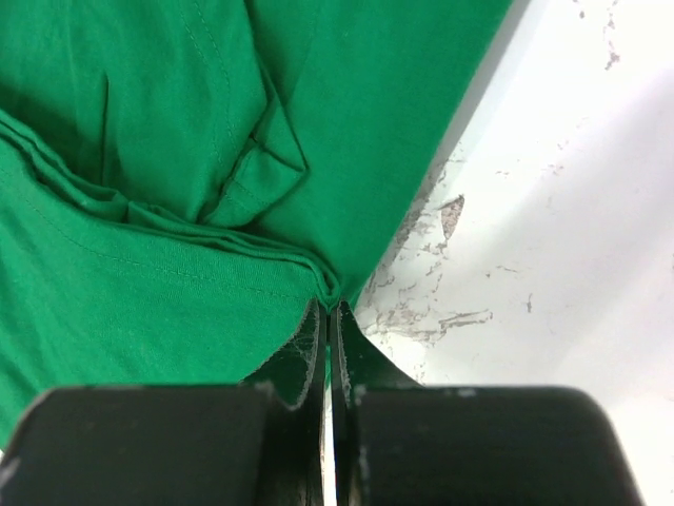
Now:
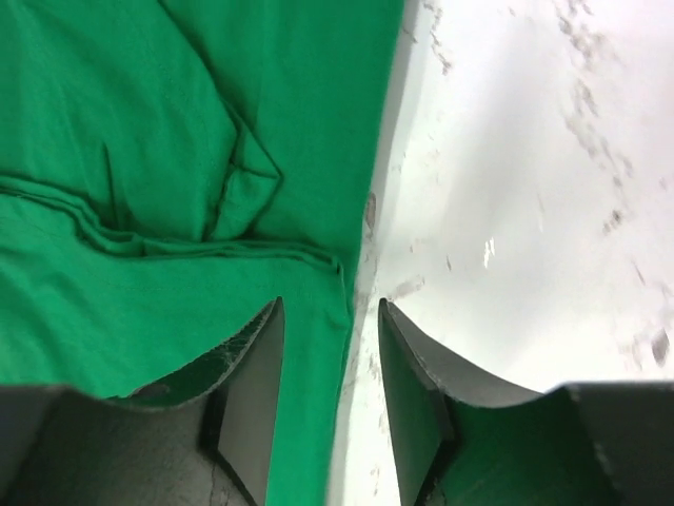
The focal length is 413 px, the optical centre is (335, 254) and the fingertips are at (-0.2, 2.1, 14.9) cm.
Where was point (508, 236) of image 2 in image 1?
[617, 289]
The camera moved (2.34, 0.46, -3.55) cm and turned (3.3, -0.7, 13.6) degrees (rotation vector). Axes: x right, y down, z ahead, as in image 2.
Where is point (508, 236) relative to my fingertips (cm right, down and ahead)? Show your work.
In image 1: (617, 289)
Lens distortion: small
Corrected for the turn = (617, 289) rotated by (-3.3, 0.7, -13.6) degrees = (628, 244)
Shift in x = 628 - 508 = 120 px
Pixels from centre = 628 - 335 = 293 px
Depth = (focal length * move right - pixels from centre * move ahead) / shift = (413 * 2.34 - 293 * (-3.55)) / 120 = (966.42 - (-1040.15)) / 120 = 2006.57 / 120 = 16.7 cm
Right of the camera = (x - centre x) * depth / focal length = (508 - 335) * 16.7 / 413 = 7.0 cm
Down from the camera = (y - centre y) * depth / focal length = (236 - 254) * 16.7 / 413 = -0.7 cm
From the fingertips = (right, down, depth) - fingertips = (7.0, -0.7, 16.7) - (-0.2, 2.1, 14.9) = (7.2, -2.8, 1.8) cm
Between the fingers? no
